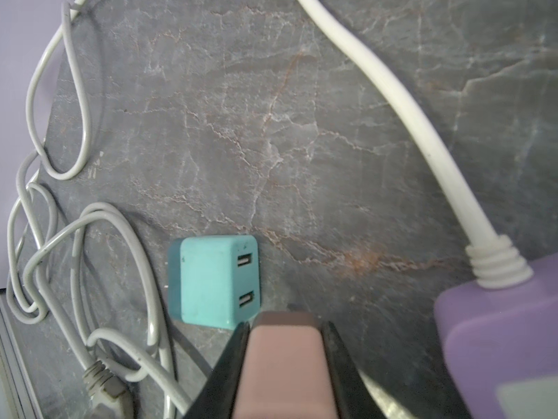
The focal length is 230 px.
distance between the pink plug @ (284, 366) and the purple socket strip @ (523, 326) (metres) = 0.060
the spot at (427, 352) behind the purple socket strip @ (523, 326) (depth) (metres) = 0.036
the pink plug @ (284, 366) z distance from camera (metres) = 0.069
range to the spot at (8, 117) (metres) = 0.328
